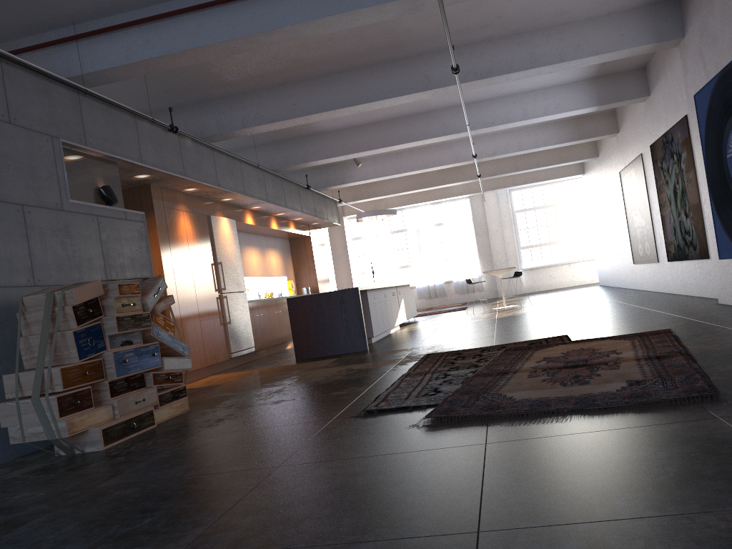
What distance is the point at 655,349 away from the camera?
5.14 m

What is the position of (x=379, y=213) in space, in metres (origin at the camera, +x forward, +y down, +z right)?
(15.09, -1.79, -0.33)

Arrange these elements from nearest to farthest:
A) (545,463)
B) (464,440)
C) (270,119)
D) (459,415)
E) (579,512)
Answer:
(579,512)
(545,463)
(464,440)
(459,415)
(270,119)

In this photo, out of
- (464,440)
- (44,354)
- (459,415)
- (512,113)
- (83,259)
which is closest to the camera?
(464,440)

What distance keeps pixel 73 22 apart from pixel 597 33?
6.24m

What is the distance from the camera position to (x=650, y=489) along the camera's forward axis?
7.32ft

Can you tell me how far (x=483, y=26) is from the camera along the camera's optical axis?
316 inches

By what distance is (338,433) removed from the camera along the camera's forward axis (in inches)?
156

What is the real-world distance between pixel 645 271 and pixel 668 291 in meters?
1.72

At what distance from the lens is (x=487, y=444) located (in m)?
3.16

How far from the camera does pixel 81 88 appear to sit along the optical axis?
6.22 meters

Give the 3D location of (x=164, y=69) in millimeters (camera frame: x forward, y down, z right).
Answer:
(6585, -2274, -2383)

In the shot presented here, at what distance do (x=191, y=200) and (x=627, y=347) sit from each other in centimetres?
669

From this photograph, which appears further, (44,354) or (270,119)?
(270,119)

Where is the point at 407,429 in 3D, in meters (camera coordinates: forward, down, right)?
(3.76, 0.84, 0.08)

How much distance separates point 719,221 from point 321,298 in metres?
5.51

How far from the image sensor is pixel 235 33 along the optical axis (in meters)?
6.10

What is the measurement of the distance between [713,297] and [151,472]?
27.3 feet

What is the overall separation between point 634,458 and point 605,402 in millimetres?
1002

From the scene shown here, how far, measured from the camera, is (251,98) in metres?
9.11

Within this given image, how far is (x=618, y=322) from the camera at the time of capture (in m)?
8.00

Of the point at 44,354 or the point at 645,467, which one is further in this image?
the point at 44,354

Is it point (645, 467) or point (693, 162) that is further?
point (693, 162)
